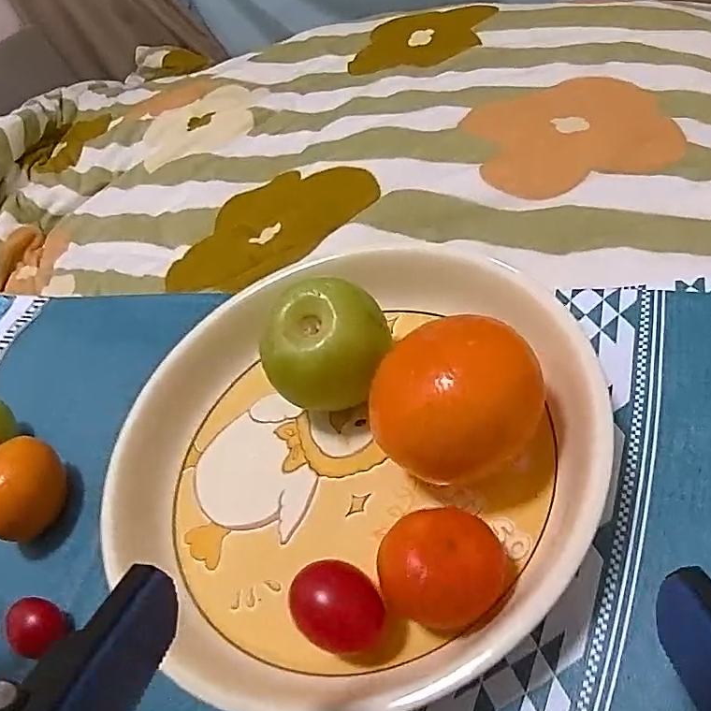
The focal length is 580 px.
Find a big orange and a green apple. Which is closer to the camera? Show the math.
Big orange: pixel (458, 396), depth ≈ 17.2 cm
Green apple: pixel (324, 343), depth ≈ 20.6 cm
Comparison: 17.2 < 20.6
Closer: big orange
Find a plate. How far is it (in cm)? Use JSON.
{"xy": [149, 428], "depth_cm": 23.6}
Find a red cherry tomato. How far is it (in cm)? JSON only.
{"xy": [336, 605], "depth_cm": 16.5}
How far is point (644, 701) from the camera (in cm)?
15.0
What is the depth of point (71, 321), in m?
0.372
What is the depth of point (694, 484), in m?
0.181
